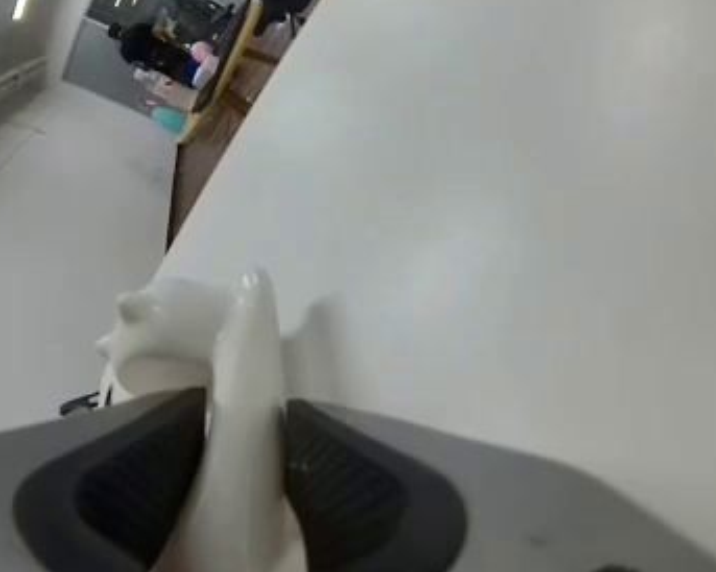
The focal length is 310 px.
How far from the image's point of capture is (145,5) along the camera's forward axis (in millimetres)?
2641

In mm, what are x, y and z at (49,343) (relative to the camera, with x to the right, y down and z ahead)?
(-2151, 531, 1555)

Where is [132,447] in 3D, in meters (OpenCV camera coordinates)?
(-0.050, 0.042, 0.060)

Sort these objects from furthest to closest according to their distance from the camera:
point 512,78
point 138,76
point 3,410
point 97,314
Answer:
1. point 97,314
2. point 3,410
3. point 138,76
4. point 512,78

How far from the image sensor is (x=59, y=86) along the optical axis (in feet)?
8.959

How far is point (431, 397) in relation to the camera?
0.116m

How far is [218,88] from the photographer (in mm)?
694

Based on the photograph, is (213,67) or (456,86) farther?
(213,67)

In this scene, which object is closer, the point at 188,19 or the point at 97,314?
the point at 97,314

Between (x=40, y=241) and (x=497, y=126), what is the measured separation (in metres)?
3.242

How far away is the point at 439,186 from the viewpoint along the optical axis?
133mm

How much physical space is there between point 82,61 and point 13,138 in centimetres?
193.9

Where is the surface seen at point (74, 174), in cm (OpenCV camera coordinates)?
(-310.7, -121.0, 238.9)

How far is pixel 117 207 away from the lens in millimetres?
2703

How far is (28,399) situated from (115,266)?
148.9 centimetres

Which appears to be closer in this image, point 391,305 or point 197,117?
point 391,305

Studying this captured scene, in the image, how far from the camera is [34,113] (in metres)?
2.216

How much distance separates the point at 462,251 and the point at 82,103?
5723 mm

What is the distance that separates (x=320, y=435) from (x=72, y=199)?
3.709 metres

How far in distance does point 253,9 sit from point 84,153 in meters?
3.700

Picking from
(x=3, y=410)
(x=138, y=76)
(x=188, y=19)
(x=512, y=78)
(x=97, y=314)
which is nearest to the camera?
(x=512, y=78)

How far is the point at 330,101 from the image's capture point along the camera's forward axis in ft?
0.650

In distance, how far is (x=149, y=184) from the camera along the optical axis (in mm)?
3301
